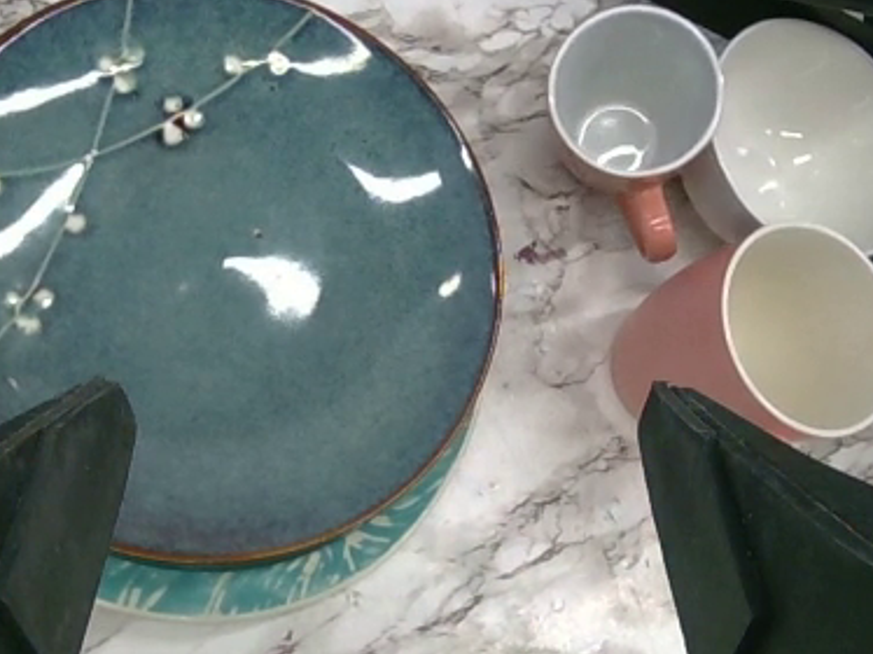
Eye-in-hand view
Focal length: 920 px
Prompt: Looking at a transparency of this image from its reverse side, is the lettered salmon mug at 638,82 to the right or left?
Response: left

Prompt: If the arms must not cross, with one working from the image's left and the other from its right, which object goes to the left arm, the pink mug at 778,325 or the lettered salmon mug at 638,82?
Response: the lettered salmon mug

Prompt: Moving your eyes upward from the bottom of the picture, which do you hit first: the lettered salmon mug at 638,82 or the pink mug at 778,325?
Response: the pink mug

